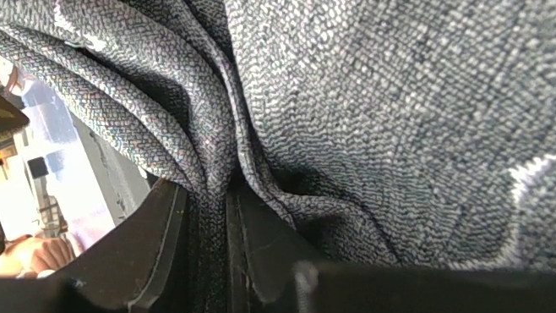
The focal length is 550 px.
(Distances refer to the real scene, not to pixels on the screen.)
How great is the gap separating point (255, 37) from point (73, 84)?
0.160 feet

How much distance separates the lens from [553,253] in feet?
0.250

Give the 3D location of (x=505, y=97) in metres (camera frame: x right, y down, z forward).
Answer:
(0.028, -0.008, 0.073)

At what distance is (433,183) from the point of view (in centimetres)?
9.0

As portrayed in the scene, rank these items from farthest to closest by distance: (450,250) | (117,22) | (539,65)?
(117,22), (450,250), (539,65)

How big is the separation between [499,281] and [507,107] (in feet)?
0.137

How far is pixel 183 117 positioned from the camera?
0.125 m

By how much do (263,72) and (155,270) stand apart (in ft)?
0.146

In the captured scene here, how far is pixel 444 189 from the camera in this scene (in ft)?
0.291

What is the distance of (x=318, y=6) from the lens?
0.293 ft

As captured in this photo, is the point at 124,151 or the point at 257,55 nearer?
the point at 257,55

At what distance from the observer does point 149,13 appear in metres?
0.123

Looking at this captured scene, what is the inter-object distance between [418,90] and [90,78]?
0.242 feet

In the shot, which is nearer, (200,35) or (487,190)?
(487,190)

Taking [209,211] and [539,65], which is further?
[209,211]

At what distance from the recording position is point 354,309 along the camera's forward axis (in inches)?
1.36

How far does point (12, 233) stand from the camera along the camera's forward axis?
99.0 centimetres

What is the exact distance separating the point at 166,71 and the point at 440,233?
0.063 m

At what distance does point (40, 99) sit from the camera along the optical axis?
0.559 meters

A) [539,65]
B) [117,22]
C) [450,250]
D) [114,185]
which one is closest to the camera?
[539,65]

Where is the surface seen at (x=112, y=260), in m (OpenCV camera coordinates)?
(-0.025, 0.016, 0.081)

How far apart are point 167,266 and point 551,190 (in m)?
0.053

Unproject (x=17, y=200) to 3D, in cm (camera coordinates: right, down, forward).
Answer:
(-49.5, 8.6, 98.9)
